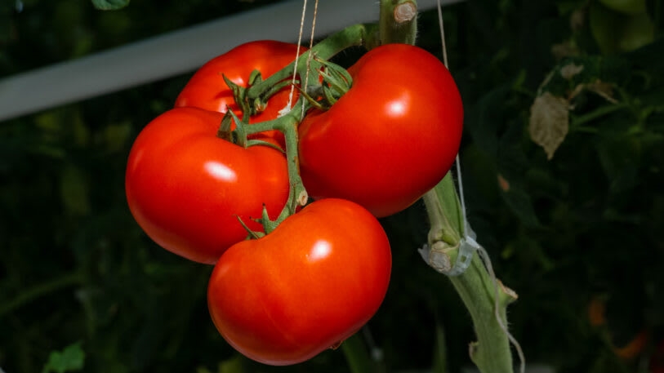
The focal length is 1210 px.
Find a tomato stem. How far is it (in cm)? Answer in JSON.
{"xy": [318, 57], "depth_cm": 51.3}
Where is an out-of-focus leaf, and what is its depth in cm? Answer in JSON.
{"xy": [549, 122], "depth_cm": 73.5}
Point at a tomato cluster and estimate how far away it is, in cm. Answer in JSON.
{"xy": [258, 183], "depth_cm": 51.1}
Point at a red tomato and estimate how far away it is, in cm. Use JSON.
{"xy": [302, 284], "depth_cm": 48.5}
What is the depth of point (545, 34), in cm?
83.0
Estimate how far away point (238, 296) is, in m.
0.491
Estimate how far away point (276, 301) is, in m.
0.485
